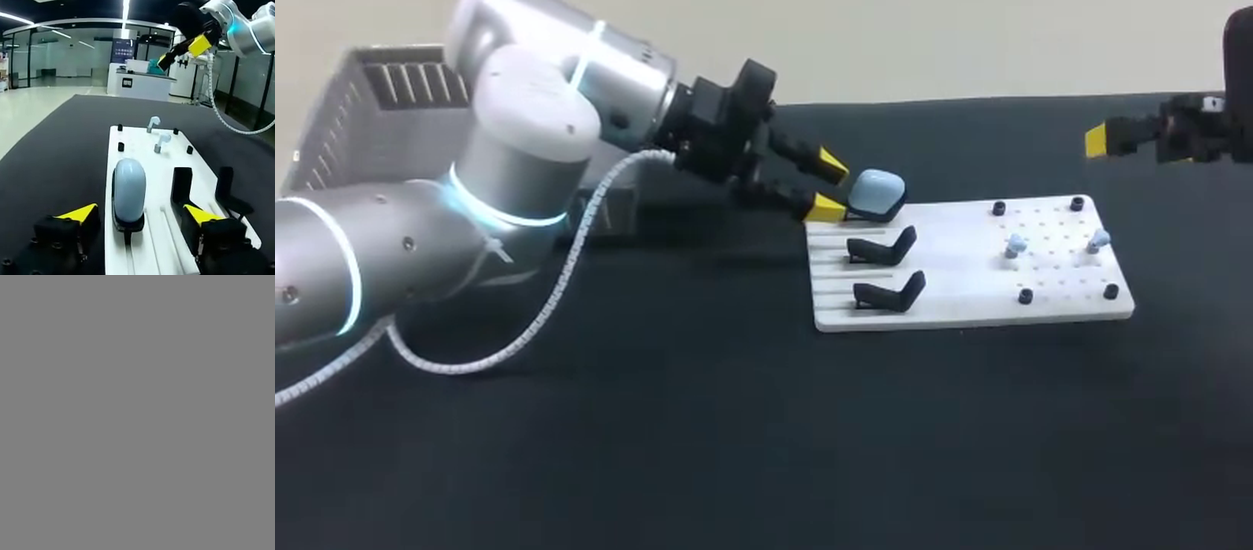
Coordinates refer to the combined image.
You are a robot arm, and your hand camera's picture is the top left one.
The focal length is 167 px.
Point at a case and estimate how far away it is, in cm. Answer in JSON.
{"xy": [128, 191], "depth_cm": 11.4}
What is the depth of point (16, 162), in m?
0.203
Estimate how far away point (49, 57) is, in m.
3.919
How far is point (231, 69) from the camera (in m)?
3.172
